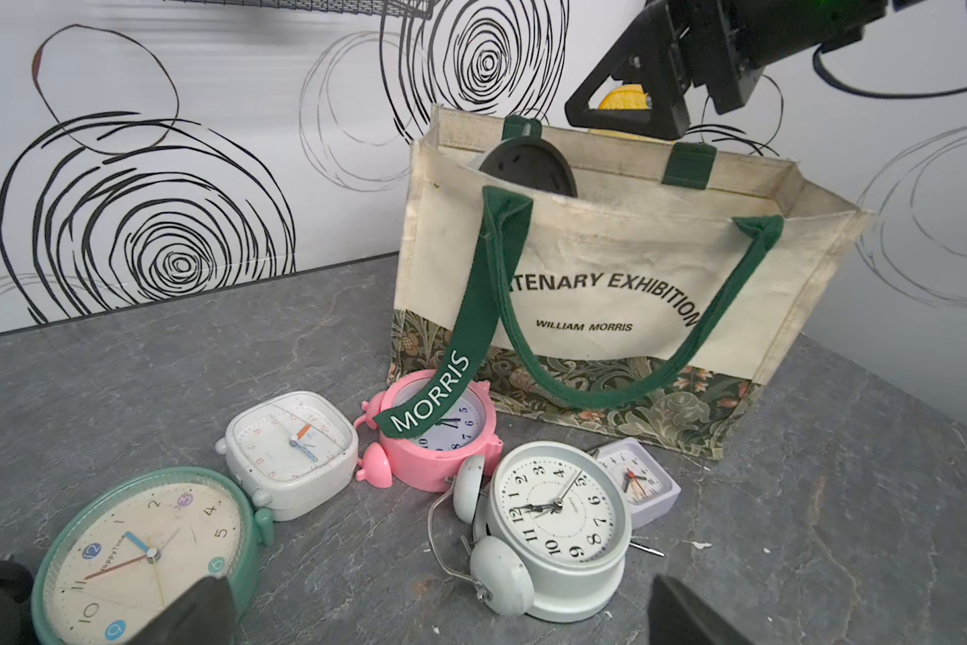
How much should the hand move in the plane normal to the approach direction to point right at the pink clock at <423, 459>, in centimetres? 1.3 to the left, then 15.9 down
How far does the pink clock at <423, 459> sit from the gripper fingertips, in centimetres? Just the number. 27.3
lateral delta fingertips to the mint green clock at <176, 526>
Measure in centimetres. 18.2 to the left
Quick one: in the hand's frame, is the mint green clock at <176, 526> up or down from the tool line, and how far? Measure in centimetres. 16.4 down
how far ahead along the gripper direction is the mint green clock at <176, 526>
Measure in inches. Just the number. 6.4
